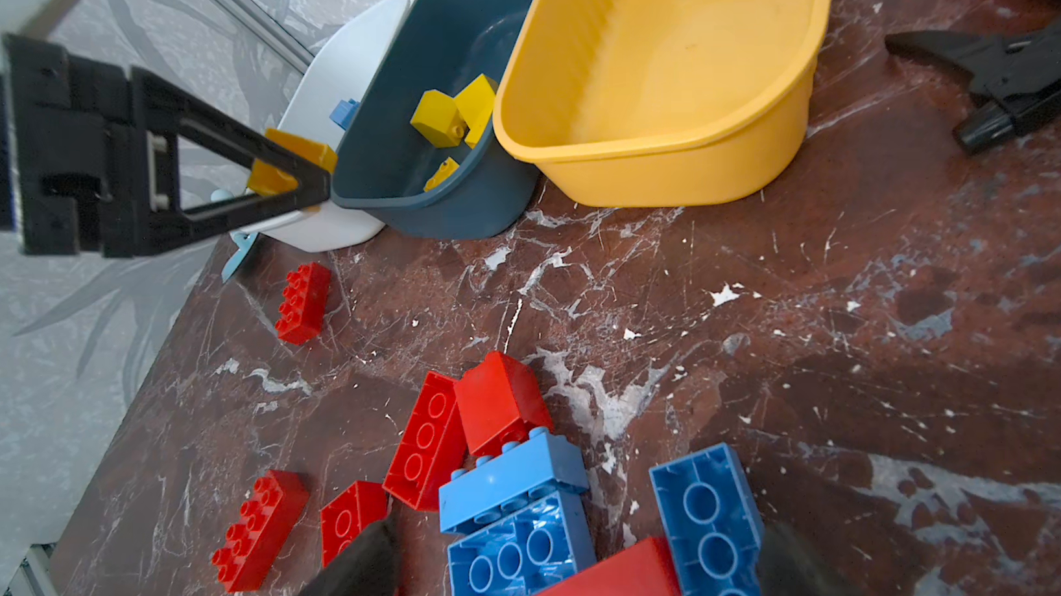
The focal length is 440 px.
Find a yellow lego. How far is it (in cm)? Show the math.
Pixel: (439, 120)
Edge pixels: (420, 100), (461, 139)
Size in the image = √((461 - 420)² + (139 - 100)²) = 57 px
Physical size ≈ 4.5 cm
Distance from the camera = focal length · physical size / size in the image = 440 · 4.5 / 57 = 34.7 cm
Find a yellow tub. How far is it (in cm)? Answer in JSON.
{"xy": [659, 77], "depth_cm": 28.2}
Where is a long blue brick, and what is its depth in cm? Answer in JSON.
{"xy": [530, 550], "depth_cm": 18.6}
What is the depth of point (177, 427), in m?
0.452
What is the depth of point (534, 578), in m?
0.185
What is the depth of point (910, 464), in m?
0.151
